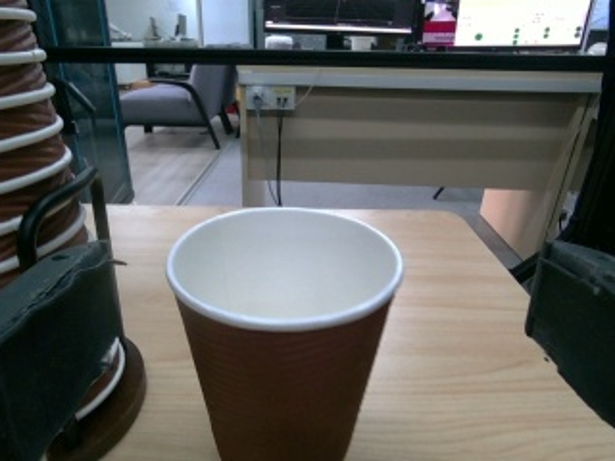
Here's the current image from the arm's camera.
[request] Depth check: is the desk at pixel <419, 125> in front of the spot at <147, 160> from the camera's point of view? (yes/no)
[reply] yes
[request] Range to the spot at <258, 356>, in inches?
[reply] Its depth is about 5.1 inches.
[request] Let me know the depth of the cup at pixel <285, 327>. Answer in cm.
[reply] Depth: 12.1 centimetres.
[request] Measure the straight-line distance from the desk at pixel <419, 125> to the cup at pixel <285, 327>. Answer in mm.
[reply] Approximately 1498 millimetres.
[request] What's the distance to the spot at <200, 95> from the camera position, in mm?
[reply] Close to 3227 millimetres.
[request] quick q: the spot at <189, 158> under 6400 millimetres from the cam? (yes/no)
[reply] yes
